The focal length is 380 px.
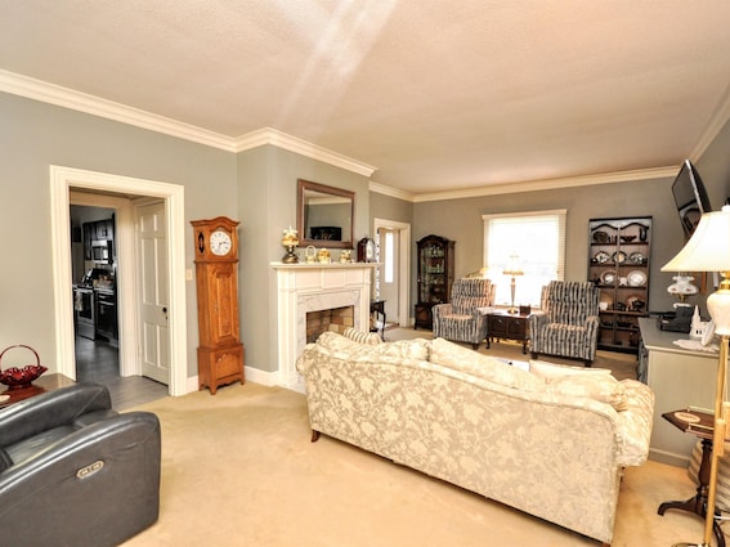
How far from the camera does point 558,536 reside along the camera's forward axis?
1.92 meters

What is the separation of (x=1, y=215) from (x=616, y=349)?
7070 mm

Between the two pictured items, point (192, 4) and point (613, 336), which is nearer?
point (192, 4)

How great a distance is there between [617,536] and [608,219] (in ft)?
15.8

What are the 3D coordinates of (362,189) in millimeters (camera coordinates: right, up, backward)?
(-39, 1151, -5230)

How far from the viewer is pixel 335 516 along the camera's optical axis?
2053 mm

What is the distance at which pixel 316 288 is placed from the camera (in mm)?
4360

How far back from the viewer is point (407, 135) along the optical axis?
3932mm

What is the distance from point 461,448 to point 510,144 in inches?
133

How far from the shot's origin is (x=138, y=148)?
340 cm

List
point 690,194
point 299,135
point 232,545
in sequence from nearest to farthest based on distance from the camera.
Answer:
point 232,545 < point 690,194 < point 299,135

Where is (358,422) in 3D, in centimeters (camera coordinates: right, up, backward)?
(-4, -100, -254)

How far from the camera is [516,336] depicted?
18.5 feet

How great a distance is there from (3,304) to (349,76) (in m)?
2.95

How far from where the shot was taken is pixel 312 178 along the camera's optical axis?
4.41 m

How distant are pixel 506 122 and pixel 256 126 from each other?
238 centimetres

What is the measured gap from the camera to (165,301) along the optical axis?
398cm

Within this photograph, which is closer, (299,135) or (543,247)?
(299,135)

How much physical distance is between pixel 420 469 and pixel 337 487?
0.51 metres

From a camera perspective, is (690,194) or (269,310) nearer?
(690,194)

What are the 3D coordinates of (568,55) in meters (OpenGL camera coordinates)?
(1.26, 1.35, -2.39)

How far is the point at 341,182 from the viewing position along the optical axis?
486cm

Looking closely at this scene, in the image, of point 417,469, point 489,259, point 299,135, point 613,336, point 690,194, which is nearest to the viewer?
point 417,469
